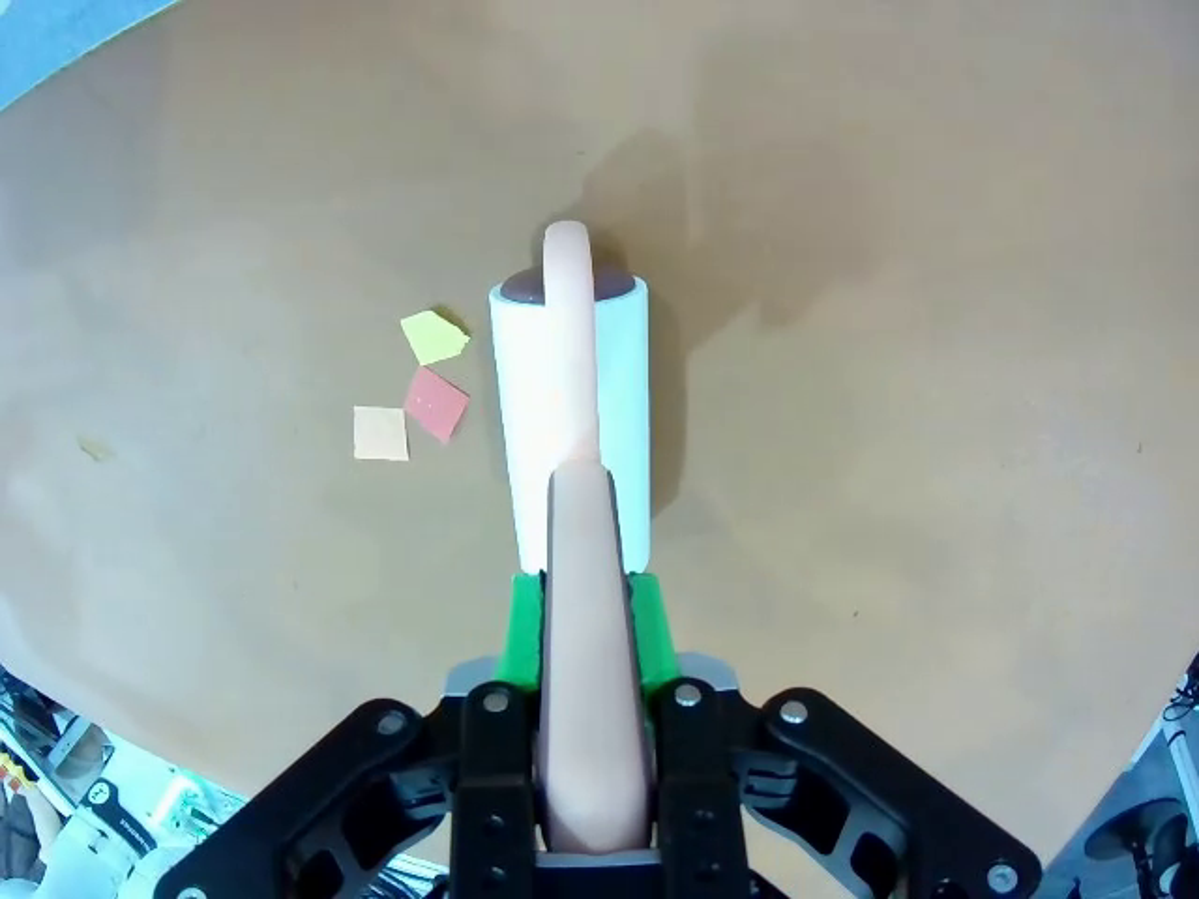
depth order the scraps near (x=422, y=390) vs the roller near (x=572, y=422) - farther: The scraps.
